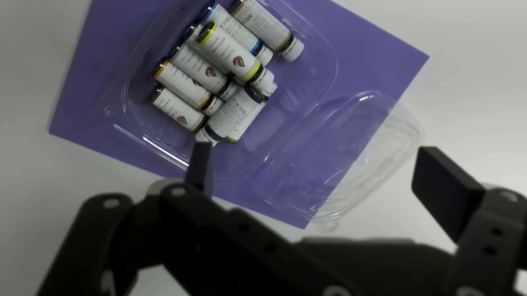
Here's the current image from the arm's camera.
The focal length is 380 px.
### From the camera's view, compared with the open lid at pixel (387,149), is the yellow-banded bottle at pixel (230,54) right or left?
left

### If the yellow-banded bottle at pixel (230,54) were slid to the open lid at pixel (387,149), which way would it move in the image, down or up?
down

